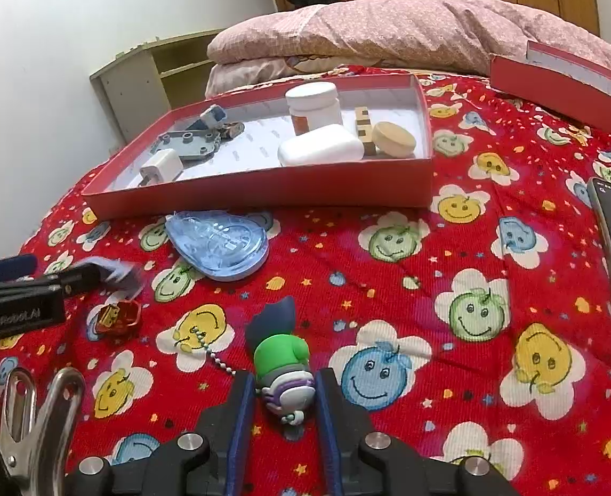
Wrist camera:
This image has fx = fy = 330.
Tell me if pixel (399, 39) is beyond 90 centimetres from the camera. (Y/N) N
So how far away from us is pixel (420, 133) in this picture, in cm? I'd say 24.3 centimetres.
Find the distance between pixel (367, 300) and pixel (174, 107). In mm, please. Around 1624 millimetres.
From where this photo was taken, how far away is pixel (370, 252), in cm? Depth: 16.5 centimetres.
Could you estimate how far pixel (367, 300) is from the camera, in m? Approximately 0.144 metres.
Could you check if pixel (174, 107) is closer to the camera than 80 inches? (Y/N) Y
